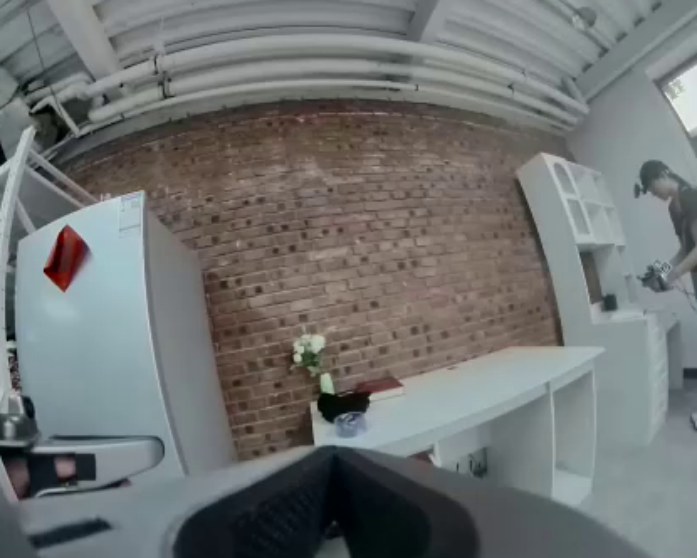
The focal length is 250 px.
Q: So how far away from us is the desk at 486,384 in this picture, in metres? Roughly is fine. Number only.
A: 0.81
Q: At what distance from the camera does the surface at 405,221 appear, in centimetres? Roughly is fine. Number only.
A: 142
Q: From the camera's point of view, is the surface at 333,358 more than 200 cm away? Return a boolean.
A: False
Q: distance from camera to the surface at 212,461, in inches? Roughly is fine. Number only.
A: 25
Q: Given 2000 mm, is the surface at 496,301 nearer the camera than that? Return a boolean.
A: True
